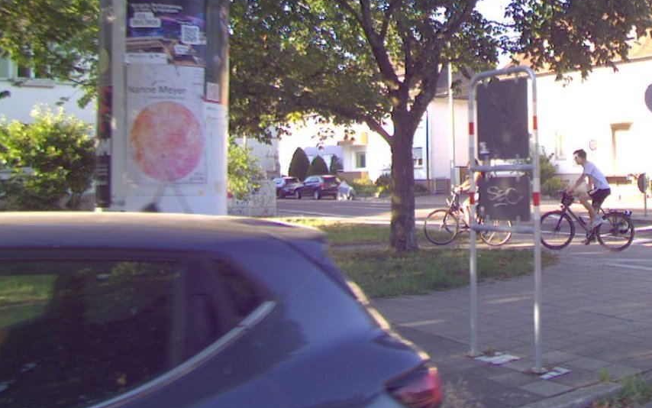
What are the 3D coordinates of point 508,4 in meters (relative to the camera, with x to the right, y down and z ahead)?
(3.41, -3.58, 13.66)

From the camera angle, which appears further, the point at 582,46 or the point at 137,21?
the point at 582,46

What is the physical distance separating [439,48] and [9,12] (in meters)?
7.39

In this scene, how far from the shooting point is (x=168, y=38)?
8.09 m

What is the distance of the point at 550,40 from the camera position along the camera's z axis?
13.4 metres

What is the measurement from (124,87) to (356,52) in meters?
9.54

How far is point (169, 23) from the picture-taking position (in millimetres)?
8065

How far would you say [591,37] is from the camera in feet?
42.8

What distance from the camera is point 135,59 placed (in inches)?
318

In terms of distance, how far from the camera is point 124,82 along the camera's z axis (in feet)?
26.6

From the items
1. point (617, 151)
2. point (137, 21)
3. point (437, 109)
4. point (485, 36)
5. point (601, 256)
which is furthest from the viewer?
point (437, 109)

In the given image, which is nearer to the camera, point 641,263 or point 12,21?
point 641,263

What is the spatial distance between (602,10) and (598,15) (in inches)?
64.4

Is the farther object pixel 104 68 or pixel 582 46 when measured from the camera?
pixel 582 46

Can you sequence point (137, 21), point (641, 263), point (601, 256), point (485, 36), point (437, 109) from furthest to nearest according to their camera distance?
1. point (437, 109)
2. point (485, 36)
3. point (601, 256)
4. point (641, 263)
5. point (137, 21)

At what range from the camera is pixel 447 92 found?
180 feet

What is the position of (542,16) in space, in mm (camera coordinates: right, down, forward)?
(3861, -3224, 12985)

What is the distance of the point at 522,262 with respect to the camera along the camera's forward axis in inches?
435

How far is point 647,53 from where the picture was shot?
3841 centimetres

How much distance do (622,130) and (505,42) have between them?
95.3 ft

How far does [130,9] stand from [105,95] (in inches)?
35.1

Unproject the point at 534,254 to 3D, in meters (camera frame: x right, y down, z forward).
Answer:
(3.46, 0.81, 12.32)

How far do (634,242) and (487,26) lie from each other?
527 cm
